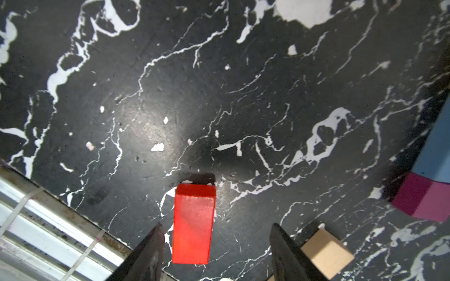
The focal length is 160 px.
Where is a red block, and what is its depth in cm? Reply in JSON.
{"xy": [194, 196], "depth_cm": 11.2}
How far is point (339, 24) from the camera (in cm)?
9.9
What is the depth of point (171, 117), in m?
0.111
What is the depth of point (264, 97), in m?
0.109
